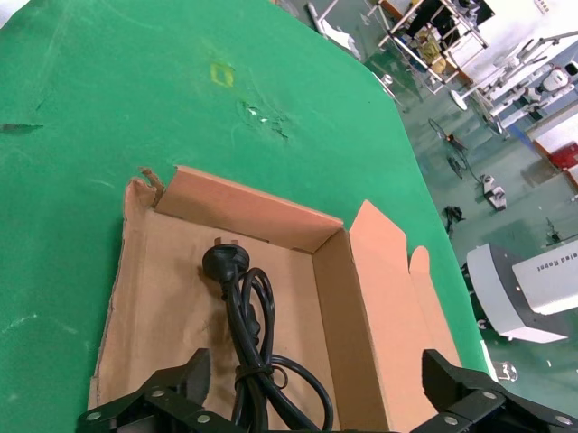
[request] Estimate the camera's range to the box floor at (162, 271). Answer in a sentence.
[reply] The depth of the box floor at (162, 271) is 0.9 feet.
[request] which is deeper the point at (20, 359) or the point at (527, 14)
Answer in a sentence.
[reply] In terms of distance to the camera, between the point at (20, 359) and the point at (527, 14) the larger belongs to the point at (527, 14).
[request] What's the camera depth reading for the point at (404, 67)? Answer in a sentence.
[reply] By my estimate, the point at (404, 67) is 13.6 feet from the camera.
